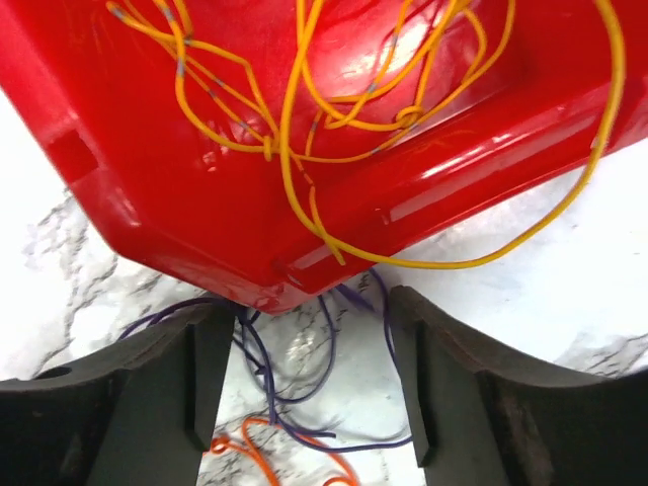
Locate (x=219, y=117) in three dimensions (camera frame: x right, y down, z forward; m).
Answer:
(-0.034, -0.040, 0.126)

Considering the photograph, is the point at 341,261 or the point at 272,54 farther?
the point at 272,54

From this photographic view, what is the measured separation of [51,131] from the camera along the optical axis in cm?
6.2

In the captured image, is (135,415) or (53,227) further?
(53,227)

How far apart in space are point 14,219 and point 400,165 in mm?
145

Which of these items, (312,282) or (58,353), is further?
(58,353)

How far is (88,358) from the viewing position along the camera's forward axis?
0.083 meters

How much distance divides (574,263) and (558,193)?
0.028 meters

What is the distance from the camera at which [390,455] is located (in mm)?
172

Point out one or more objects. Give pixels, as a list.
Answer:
- red bin (203, 152)

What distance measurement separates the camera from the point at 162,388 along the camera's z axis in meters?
0.086

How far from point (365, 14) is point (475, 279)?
0.100 m

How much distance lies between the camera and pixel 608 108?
3.43 inches

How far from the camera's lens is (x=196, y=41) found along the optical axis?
122 mm

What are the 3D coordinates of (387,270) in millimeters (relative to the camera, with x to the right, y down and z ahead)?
(23, 10, 150)

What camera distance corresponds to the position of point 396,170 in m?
0.100

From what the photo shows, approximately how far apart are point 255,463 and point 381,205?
13.8 cm

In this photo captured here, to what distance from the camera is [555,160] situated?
97 millimetres
